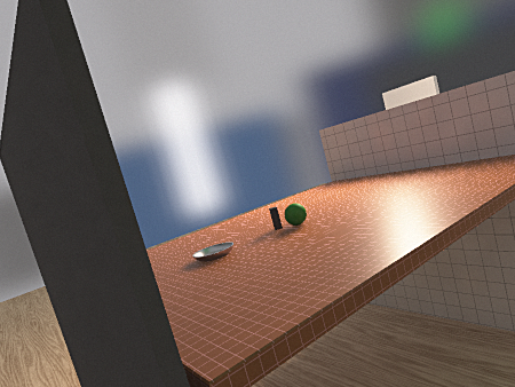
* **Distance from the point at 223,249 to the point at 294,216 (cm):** 19.0
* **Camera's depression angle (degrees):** 5
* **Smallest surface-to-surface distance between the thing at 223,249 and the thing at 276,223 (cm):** 13.5
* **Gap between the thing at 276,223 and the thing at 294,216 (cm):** 1.4
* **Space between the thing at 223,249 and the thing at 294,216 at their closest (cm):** 15.3
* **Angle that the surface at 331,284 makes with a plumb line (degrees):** 90
